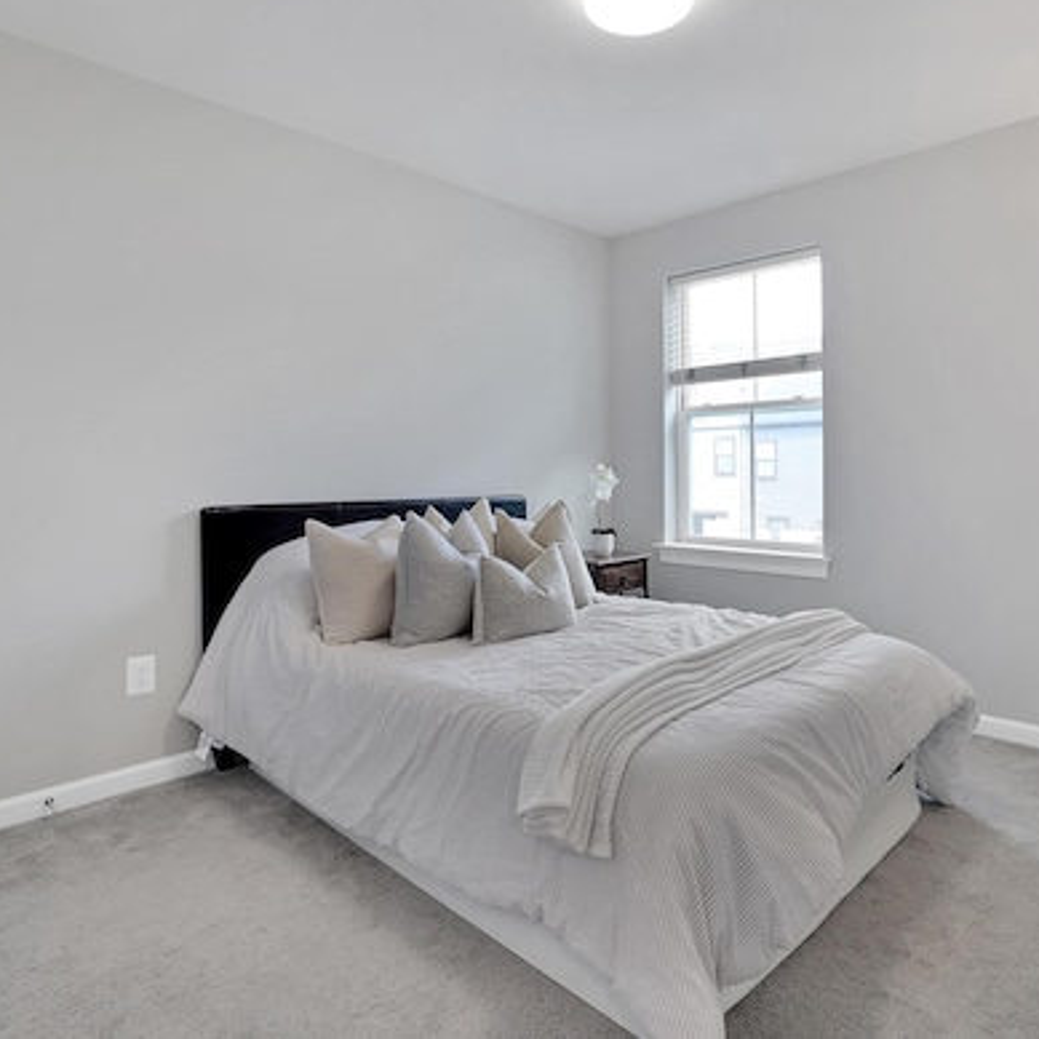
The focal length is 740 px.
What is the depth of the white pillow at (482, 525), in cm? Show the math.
Endpoints: (475, 500), (494, 551)
Actual size: about 22.4 cm
Size in pixels = sqrt((494 - 475)^2 + (551 - 500)^2) = 54 px
Distance = focal length * actual size / size in pixels = 740 * 22.4 / 54 = 307.0 cm
